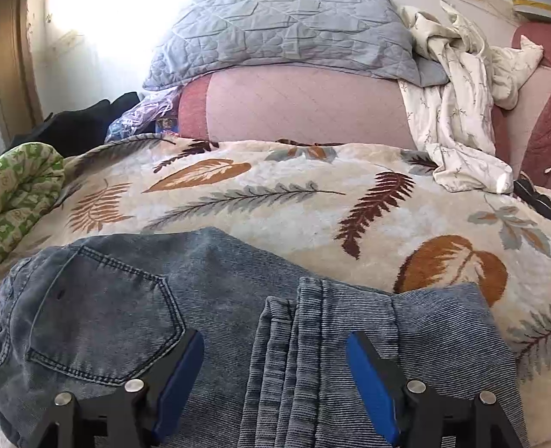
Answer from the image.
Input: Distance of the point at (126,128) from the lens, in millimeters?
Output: ~563 mm
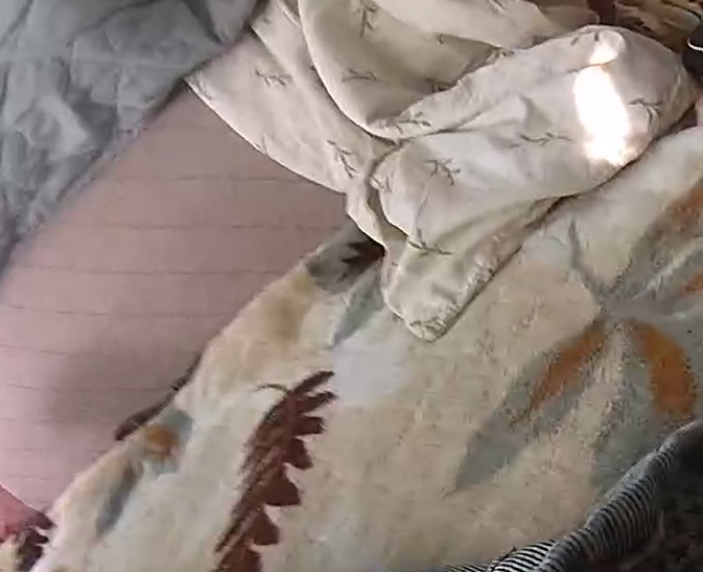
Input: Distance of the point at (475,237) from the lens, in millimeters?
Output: ~286 mm
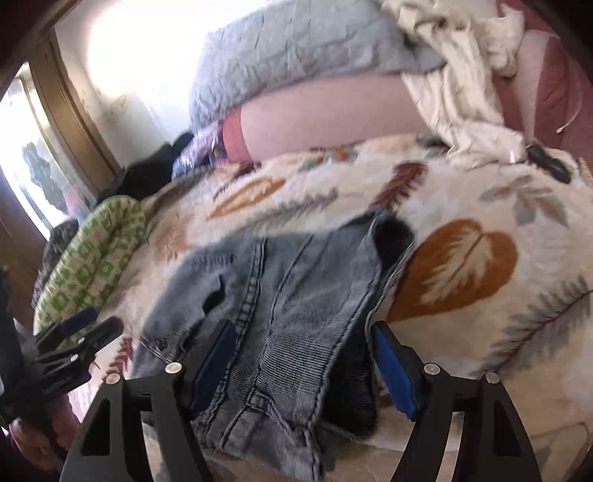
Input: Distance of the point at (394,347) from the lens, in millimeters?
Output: ~85 mm
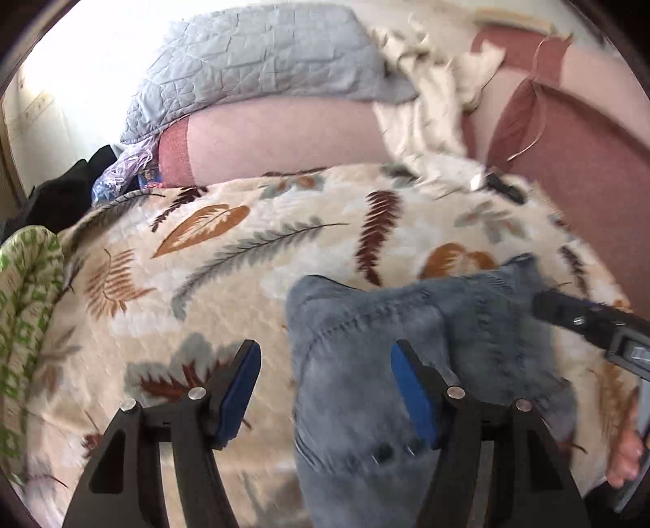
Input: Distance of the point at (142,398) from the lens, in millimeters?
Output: ~180 mm
